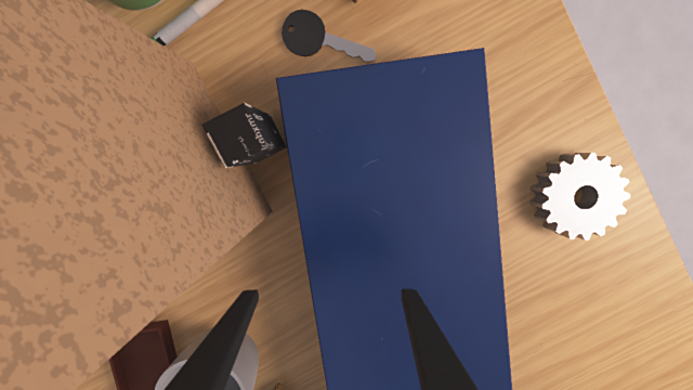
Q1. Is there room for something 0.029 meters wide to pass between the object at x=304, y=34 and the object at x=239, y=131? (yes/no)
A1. Yes

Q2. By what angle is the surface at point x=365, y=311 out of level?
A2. 0°

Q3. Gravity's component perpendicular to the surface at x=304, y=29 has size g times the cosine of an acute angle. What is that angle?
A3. 0°

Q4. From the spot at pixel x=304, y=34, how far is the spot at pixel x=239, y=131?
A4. 0.087 meters

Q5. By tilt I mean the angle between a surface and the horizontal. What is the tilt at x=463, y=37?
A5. 0°

